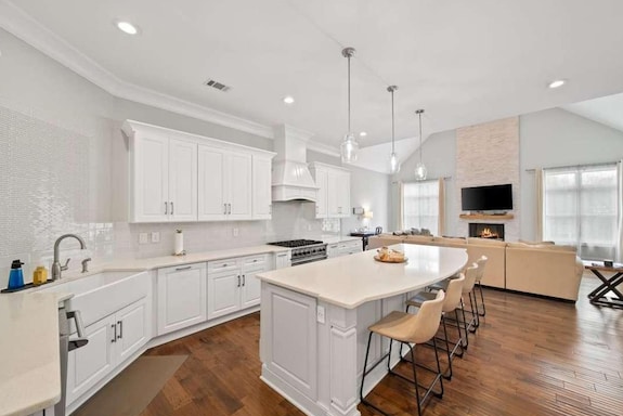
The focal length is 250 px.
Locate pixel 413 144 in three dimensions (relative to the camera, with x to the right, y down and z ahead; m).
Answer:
(3.38, -2.08, 8.27)

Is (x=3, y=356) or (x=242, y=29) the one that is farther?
(x=242, y=29)

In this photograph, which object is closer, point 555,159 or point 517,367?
point 517,367

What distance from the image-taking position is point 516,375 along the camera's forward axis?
2086mm

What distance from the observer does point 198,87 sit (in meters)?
3.03

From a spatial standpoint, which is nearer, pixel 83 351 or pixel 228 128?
pixel 83 351

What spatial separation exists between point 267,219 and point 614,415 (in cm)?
392

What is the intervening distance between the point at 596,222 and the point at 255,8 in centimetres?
846

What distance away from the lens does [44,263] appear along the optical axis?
7.20 ft

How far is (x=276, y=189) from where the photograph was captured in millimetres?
4341

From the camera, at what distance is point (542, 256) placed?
148 inches

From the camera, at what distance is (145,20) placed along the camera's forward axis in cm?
202

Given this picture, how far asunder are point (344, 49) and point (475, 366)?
3.10 meters

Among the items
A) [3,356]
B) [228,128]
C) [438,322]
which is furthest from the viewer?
[228,128]

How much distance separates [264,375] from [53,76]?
3148 mm

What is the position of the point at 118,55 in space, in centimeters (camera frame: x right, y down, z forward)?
(-178, -141, 246)

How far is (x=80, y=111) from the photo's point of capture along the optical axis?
256 centimetres

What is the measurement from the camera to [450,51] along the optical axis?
7.50ft

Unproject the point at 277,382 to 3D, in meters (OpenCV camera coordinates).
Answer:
(-0.26, 1.39, 2.00)

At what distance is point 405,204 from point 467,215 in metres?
2.07

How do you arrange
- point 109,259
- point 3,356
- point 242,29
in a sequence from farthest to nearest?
point 109,259 → point 242,29 → point 3,356

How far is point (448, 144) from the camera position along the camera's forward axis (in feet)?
26.2

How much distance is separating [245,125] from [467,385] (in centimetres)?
417
